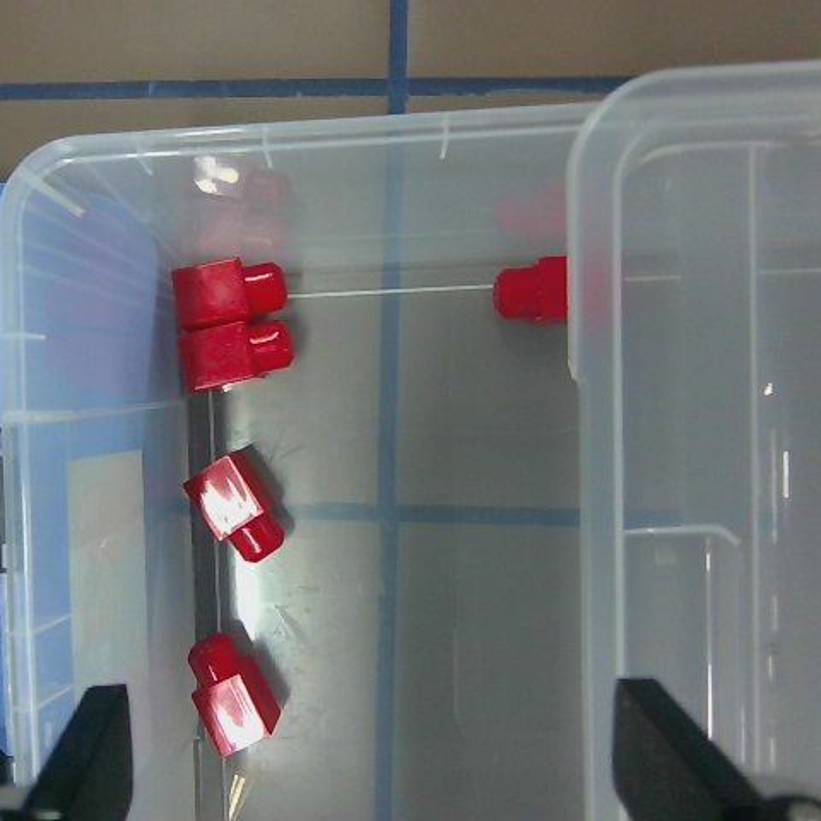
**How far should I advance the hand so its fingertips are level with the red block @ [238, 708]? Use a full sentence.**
The forward offset of the red block @ [238, 708] from the gripper's fingertips along the approach axis is 240 mm.

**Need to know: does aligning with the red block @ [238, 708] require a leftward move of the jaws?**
Yep

